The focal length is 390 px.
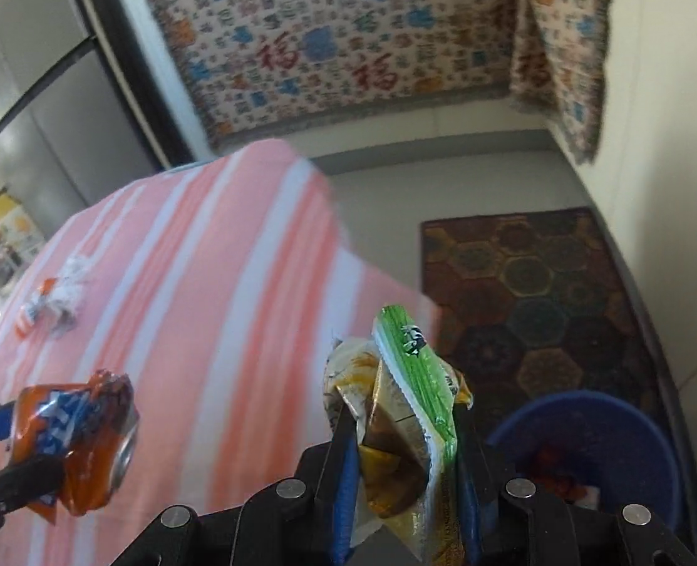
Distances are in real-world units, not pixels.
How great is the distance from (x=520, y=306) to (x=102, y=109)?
133.4 cm

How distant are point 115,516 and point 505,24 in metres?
1.167

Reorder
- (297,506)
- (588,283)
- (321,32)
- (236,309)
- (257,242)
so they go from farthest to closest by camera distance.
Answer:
1. (321,32)
2. (588,283)
3. (257,242)
4. (236,309)
5. (297,506)

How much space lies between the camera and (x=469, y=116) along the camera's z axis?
40.77 inches

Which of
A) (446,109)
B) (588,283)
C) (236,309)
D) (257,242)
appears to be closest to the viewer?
(236,309)

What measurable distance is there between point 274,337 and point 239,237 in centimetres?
13.4

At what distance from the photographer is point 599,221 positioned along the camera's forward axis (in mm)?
824

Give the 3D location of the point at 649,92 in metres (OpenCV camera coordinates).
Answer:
(0.469, -0.329, 0.430)

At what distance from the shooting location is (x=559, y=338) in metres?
0.679

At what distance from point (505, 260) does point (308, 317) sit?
68.8cm

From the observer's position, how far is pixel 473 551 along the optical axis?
6.0cm

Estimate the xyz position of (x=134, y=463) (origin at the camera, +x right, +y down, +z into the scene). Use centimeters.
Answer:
(-17.1, 13.3, 24.2)

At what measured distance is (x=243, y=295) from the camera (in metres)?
0.316

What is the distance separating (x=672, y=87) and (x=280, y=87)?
94.6 centimetres

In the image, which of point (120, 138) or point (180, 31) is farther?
point (120, 138)

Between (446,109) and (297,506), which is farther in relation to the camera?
(446,109)

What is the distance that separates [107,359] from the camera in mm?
316

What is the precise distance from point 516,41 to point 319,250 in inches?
33.38

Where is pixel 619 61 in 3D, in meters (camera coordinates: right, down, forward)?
(0.474, -0.430, 0.495)

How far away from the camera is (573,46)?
590mm

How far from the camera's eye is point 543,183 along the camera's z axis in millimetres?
994

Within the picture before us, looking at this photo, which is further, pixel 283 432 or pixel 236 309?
pixel 236 309

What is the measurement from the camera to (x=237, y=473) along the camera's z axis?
8.55 inches
